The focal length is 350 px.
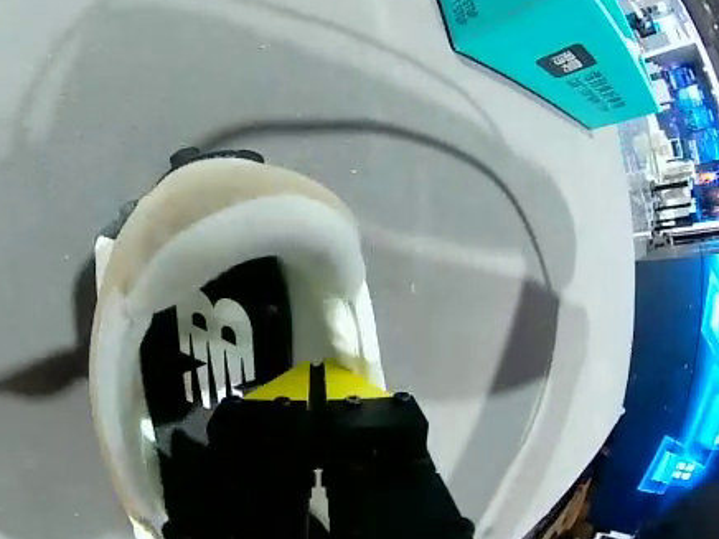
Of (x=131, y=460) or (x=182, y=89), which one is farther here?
(x=182, y=89)

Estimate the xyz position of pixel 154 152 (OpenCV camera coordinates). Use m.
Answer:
(-0.095, -0.054, 0.137)

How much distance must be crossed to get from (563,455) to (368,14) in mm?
588

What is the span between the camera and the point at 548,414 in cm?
35.1

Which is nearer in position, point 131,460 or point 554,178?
point 131,460

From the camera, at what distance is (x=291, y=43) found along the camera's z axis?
175 millimetres

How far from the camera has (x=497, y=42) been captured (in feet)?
0.783

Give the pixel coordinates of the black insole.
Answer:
(215, 338)

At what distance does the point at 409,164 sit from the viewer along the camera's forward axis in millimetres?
222

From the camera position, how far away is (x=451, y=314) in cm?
24.3

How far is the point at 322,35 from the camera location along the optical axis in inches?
7.34

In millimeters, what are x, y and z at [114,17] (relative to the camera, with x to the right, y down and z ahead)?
(-128, -134, 116)

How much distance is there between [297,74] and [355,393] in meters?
0.172

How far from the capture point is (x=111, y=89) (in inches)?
4.78

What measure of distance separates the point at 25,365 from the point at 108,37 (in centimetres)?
17.2

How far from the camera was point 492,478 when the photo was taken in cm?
29.1

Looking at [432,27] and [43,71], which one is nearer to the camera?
[43,71]

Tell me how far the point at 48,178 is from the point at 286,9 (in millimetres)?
172

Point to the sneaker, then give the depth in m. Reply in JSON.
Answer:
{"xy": [137, 271], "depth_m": 0.064}
